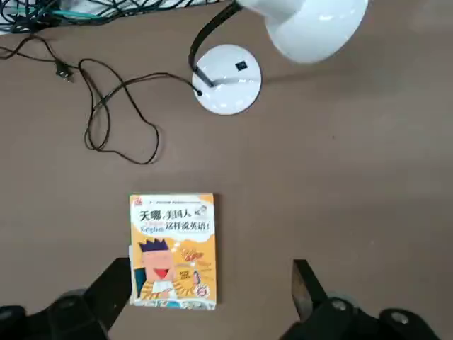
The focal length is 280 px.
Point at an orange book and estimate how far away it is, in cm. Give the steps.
Location: (171, 248)
Edge pixels: (173, 194), (173, 307)
Span in pixels = 307 − 194 = 113 px
True span ≈ 23.8 cm
Distance = focal length × true span ÷ span in pixels = 280 × 23.8 ÷ 113 = 59.0 cm
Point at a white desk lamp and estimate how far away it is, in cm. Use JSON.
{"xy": [226, 89], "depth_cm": 55.8}
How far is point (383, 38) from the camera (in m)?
0.531
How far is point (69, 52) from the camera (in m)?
0.613
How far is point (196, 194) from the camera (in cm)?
55.9
